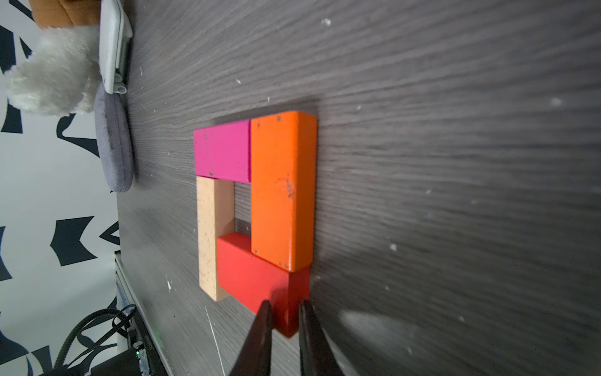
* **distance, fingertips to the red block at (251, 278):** 0.024 metres.
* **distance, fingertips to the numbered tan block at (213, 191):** 0.075 metres.
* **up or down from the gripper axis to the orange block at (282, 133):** Up.
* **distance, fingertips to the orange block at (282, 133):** 0.072 metres.
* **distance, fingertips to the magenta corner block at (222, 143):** 0.085 metres.
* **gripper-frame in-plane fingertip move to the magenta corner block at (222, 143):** Left by 0.038 metres, up by 0.058 metres.
